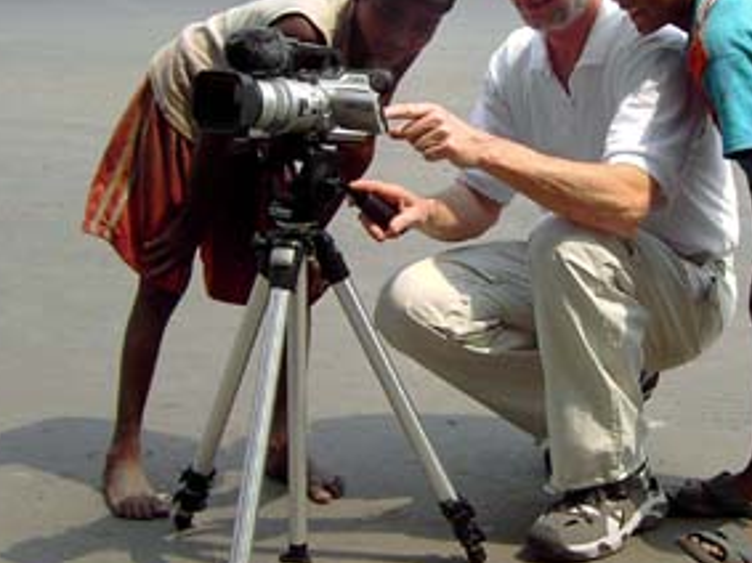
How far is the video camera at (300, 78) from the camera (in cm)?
312.5
